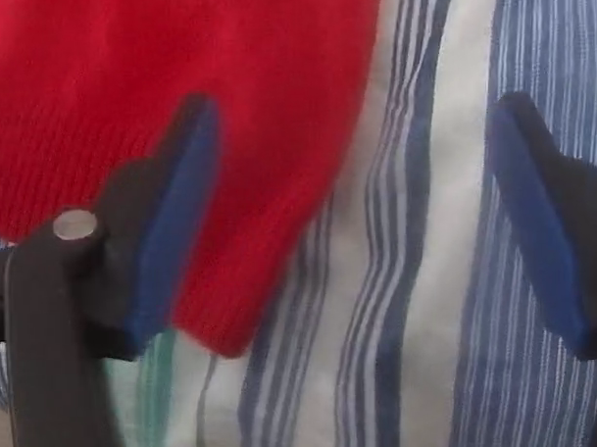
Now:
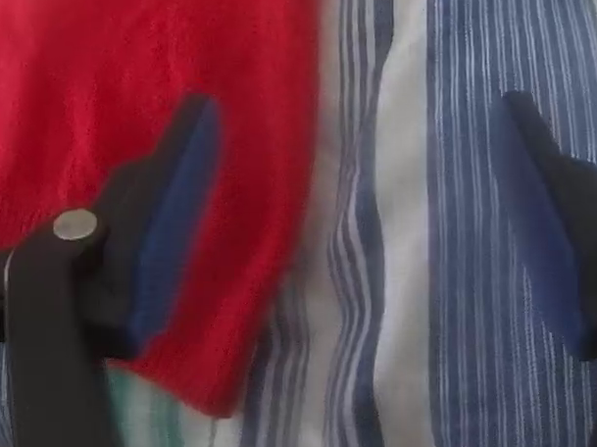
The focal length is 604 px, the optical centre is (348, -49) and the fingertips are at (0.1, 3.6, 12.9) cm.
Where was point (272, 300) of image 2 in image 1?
[298, 238]
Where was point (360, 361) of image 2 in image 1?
[388, 309]
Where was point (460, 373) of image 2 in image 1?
[491, 331]
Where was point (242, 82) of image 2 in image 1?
[291, 2]
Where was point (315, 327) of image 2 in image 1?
[337, 268]
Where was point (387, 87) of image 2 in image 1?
[452, 27]
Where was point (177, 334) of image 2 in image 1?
[193, 265]
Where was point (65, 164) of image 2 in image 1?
[76, 58]
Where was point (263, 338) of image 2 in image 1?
[282, 276]
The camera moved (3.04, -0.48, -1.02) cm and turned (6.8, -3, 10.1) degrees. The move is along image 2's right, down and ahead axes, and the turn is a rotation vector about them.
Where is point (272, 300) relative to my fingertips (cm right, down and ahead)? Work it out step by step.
Same point in image 1: (298, 238)
Lens distortion: too large to triangulate
Depth by eye ≈ 14.3 cm
Right of the camera ≈ -2.1 cm
Down from the camera ≈ 9.5 cm
Offset = (right, down, depth) - fingertips = (-2.1, 9.5, 14.3) - (0.1, 3.6, 12.9) = (-2.2, 5.9, 1.4) cm
Between the fingers? no
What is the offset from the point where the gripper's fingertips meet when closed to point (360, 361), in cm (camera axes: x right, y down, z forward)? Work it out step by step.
Same point in image 1: (388, 309)
Lens distortion: too large to triangulate
Depth by eye ≈ 12.3 cm
Right of the camera ≈ 0.3 cm
Down from the camera ≈ 10.0 cm
Offset = (right, down, depth) - fingertips = (0.3, 10.0, 12.3) - (0.1, 3.6, 12.9) = (0.2, 6.4, -0.6) cm
Between the fingers? no
